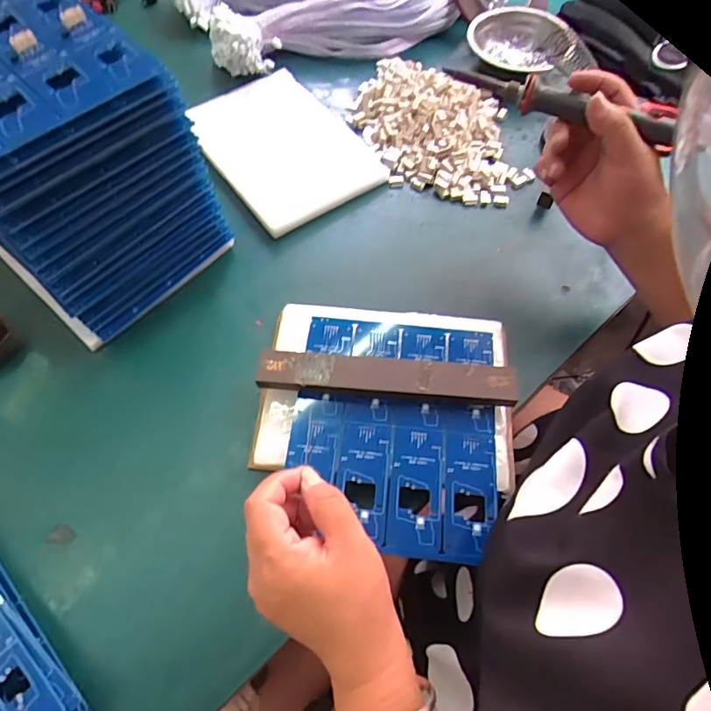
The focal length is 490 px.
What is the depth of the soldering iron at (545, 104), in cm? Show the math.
Opposite edges: (444, 71), (675, 133)
True size across the view: about 17.7 cm
Apparent size = sqrt((675 - 444)^2 + (133 - 71)^2) = 239 px
Depth = focal length * true size / apparent size = 490 * 17.7 / 239 = 36.3 cm
